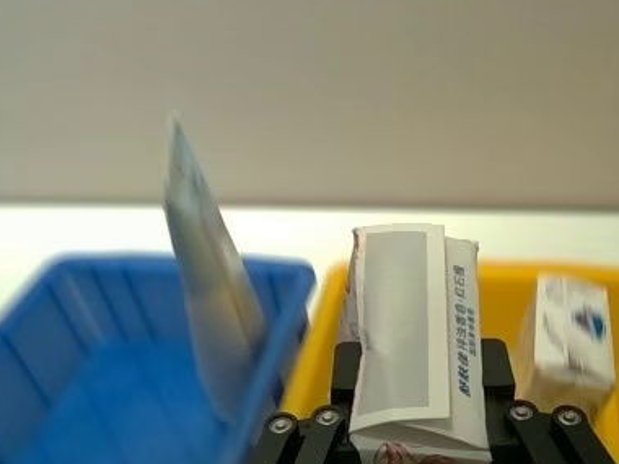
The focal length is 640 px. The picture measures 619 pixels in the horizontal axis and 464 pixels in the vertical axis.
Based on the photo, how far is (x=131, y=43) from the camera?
503 mm

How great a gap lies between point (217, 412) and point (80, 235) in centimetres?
30.5

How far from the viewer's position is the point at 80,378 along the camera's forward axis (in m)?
0.43

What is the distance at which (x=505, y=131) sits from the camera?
1.520 ft

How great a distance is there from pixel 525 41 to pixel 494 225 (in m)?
0.14

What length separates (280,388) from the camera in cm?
32.6

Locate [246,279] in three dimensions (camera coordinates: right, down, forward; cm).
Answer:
(-3.2, 2.5, 34.1)

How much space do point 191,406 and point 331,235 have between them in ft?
0.62

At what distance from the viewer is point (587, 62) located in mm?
415

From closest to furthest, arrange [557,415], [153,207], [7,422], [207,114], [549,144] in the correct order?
[557,415]
[7,422]
[549,144]
[207,114]
[153,207]

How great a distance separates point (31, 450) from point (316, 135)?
0.29 m

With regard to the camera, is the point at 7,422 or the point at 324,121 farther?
the point at 324,121

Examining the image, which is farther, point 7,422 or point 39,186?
point 39,186

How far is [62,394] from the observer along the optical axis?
16.54 inches

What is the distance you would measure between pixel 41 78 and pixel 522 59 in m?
0.37

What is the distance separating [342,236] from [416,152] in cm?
9.0

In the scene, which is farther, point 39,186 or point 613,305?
point 39,186

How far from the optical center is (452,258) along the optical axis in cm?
16.2

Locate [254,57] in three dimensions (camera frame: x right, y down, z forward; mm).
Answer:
(-38, -125, 484)

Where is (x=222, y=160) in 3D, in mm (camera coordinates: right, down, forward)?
(-71, -59, 553)

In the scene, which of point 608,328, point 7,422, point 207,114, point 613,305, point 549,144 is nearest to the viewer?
point 608,328

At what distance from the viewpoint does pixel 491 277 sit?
34.5cm

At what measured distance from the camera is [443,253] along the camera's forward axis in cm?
16.1
